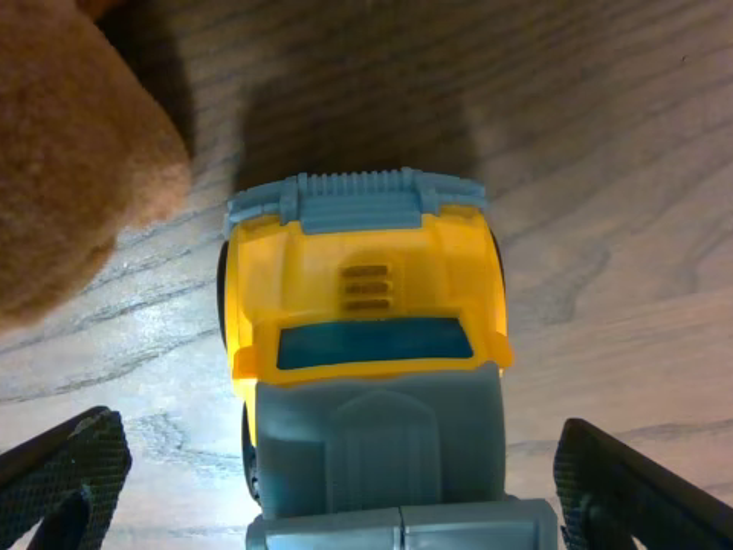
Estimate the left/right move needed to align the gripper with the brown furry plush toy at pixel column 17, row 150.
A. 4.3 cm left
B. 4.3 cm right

A

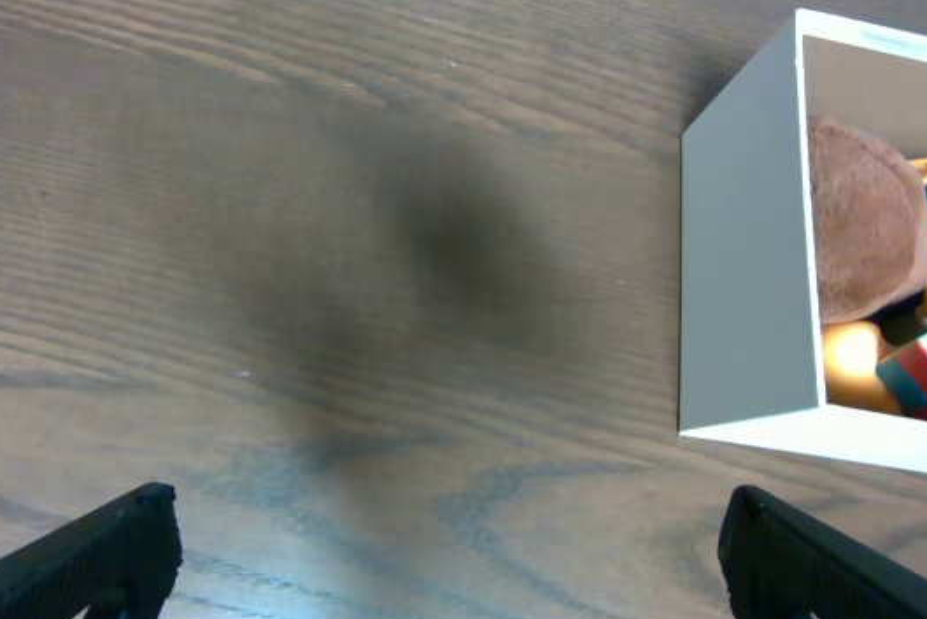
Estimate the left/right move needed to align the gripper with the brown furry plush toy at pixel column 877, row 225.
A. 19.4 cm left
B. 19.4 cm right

B

